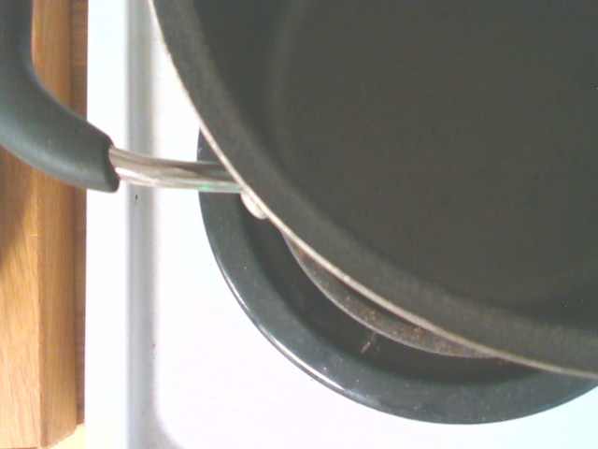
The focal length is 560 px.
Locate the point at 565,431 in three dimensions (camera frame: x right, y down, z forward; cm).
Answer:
(9.2, 7.4, 19.9)

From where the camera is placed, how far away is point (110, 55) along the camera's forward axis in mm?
211

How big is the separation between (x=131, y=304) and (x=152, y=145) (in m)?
0.059

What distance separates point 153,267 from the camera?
0.687 ft

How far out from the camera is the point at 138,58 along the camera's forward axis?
0.213 m

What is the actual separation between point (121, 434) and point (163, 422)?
15mm

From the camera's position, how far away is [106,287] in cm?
21.0

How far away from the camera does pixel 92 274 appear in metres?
0.210

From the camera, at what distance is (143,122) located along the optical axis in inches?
8.34

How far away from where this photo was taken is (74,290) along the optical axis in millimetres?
213

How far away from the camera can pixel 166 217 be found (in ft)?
0.688

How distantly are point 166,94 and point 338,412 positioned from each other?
5.19 inches

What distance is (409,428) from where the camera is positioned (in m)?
0.202

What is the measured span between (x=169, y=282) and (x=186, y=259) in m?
0.011

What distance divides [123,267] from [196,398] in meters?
0.055

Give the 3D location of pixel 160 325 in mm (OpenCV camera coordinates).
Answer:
(-51, 39, 209)

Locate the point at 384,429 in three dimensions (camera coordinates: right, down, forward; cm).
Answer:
(3.0, 7.5, 20.3)

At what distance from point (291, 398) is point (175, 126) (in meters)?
0.108
